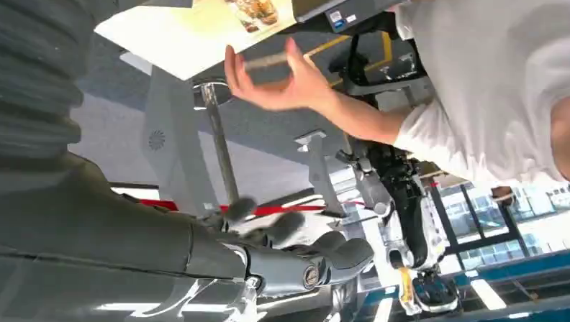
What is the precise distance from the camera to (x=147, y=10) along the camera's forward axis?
0.432 meters

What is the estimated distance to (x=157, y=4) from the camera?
1.340 feet

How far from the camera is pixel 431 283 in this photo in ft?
5.923

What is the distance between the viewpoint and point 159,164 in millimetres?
1395

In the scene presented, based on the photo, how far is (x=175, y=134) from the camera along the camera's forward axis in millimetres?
1390

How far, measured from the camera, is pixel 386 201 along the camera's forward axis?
67.45 inches

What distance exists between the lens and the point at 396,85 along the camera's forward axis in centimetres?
104.3

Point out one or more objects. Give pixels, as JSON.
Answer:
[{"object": "card", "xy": [267, 60]}]
